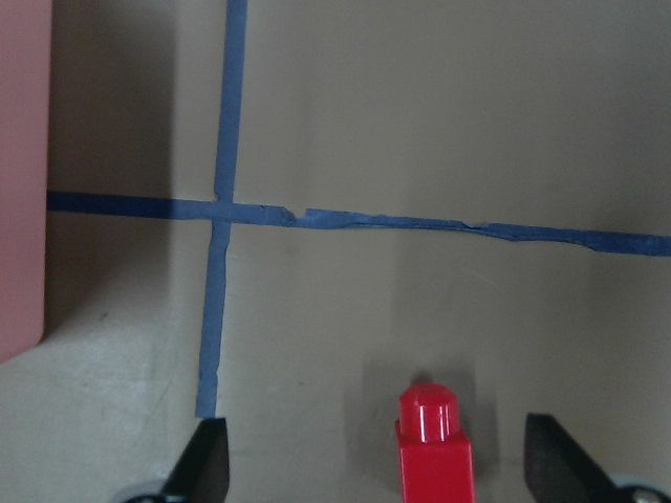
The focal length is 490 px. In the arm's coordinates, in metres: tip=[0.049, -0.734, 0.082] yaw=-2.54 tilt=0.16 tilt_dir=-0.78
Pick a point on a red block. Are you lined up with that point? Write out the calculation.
Red block: at (434, 447)
Spot straight below the gripper: (367, 375)
Offset right in the image ≈ 0.028 m
Offset up in the image ≈ -0.025 m
Image right, in the arm's axes = (cos(yaw), sin(yaw)) = (cos(-2.54), sin(-2.54)) = (-0.824, -0.566)
Image up, in the arm's axes = (-sin(yaw), cos(yaw)) = (0.566, -0.824)
Move = offset right * image right + offset up * image up = 0.028 * (-0.824, -0.566) + (-0.025) * (0.566, -0.824) = (-0.037, 0.005) m
Target = tip + move = (0.049, -0.734) + (-0.037, 0.005) = (0.012, -0.729) m
Length of the move = sqrt((-0.037)^2 + 0.005^2) = 0.037 m
Lined up (within 0.02 m)? 0.037 >= 0.02, so no
